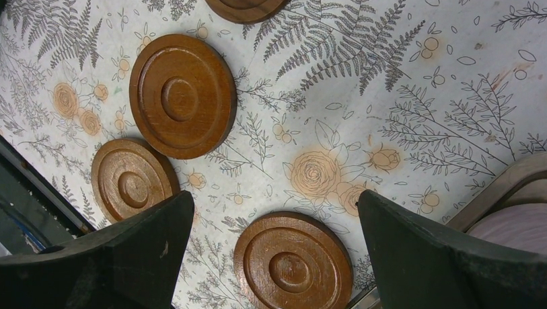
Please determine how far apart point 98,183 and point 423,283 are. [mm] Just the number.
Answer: 333
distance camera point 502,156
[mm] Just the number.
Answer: 190
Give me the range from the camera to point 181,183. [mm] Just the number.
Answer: 290
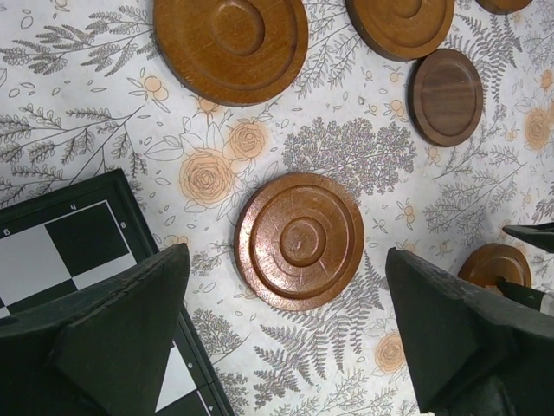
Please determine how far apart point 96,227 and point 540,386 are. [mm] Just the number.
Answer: 229
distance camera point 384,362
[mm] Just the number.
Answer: 345
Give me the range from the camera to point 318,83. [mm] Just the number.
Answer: 297
